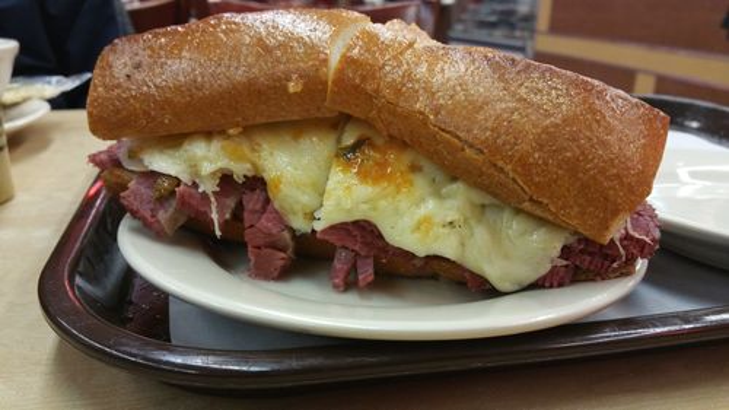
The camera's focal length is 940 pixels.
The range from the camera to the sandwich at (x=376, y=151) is 41.6 cm.
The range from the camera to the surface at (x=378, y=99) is 41.0 cm.
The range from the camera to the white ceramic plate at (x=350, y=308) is 37.4 cm.
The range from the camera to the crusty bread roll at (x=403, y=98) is 40.4 cm.
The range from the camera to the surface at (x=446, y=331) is 35.3 cm.
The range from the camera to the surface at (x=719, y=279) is 43.4 cm.
